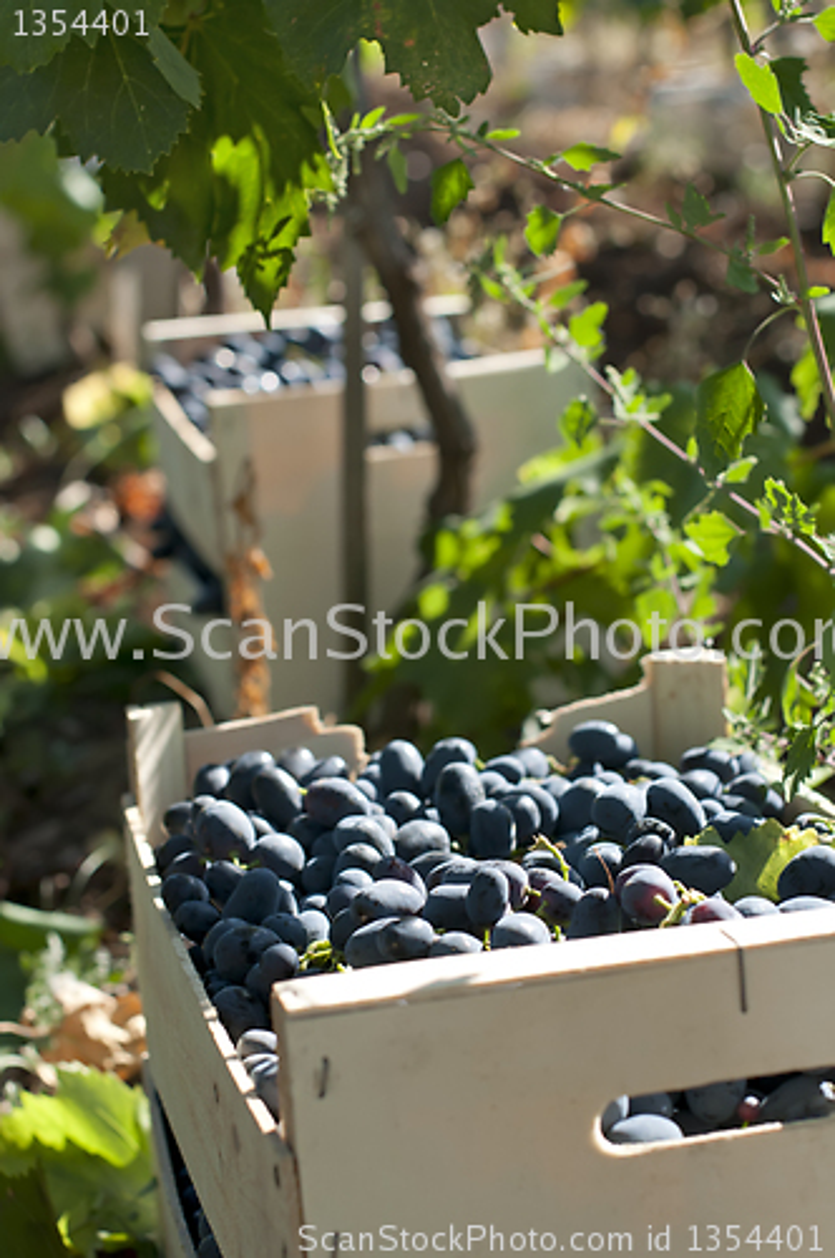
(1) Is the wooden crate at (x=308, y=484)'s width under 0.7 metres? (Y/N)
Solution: Y
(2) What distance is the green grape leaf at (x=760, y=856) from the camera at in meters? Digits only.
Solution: 0.86
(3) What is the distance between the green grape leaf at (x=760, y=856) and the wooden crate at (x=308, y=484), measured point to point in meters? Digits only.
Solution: 0.90
